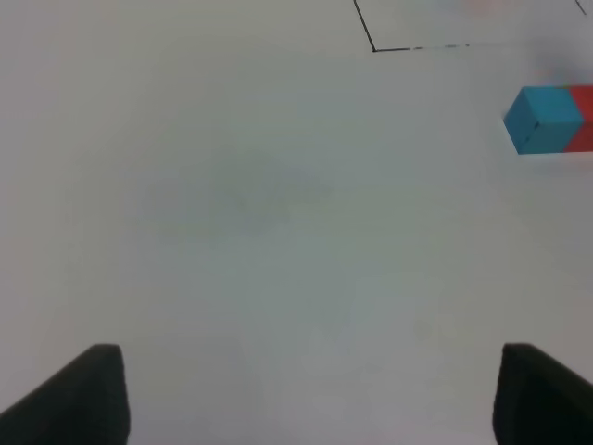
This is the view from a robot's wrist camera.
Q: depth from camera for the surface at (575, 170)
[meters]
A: ~0.423 meters
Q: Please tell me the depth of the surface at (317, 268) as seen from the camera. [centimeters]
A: ~35.8 centimeters
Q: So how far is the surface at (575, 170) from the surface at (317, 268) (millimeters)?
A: ~216 millimeters
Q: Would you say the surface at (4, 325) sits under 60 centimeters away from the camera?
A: yes
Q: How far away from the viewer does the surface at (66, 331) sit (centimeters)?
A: ~32.2 centimeters
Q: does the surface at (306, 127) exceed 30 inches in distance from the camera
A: no
